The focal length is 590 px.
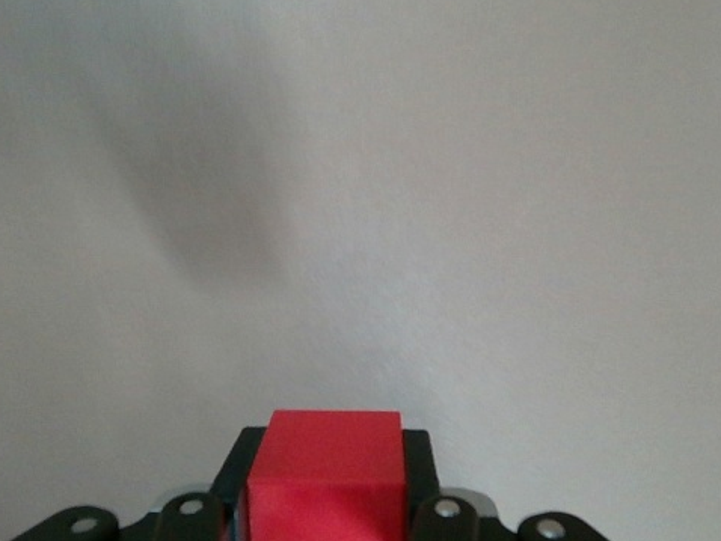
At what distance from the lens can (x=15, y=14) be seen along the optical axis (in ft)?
0.717

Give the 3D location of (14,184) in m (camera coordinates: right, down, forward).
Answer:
(-0.136, -0.034, 0.230)

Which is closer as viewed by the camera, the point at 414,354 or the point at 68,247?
the point at 68,247

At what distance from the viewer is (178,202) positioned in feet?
0.788

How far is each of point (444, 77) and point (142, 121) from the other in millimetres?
124

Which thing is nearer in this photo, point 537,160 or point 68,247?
point 68,247

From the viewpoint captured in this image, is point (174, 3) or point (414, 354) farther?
point (414, 354)

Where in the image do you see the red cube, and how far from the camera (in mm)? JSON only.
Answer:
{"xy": [325, 525], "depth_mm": 136}

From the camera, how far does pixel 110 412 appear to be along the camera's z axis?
259mm

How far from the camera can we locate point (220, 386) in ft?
0.868

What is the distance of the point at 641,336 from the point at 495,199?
109 mm

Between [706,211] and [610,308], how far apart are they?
0.215 feet

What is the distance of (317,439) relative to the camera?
15.3cm

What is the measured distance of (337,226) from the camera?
0.254 metres

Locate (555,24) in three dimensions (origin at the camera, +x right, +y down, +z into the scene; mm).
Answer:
(83, -104, 244)

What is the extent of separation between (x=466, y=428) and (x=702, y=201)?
160 millimetres

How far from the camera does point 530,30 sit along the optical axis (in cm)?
24.4

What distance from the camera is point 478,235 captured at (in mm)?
265
